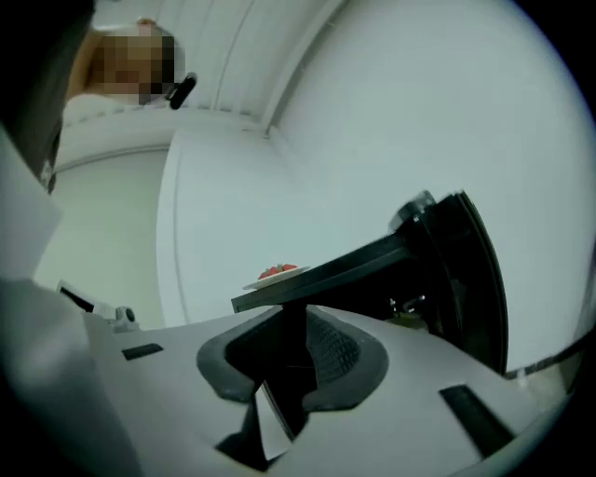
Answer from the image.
The estimated depth of the spot at pixel x=342, y=247 from the camera is 38.6 inches.
Between the spot at pixel x=326, y=119 and the spot at pixel x=292, y=169, the more distant from the lens is the spot at pixel x=292, y=169.
Between the spot at pixel x=233, y=205 and the spot at pixel x=235, y=156, the one that lies farther from the camera is the spot at pixel x=235, y=156.
The estimated depth of the spot at pixel x=183, y=322 from the camera is 18.8 inches.
In camera coordinates, the spot at pixel x=190, y=275 has a depth of 23.3 inches.
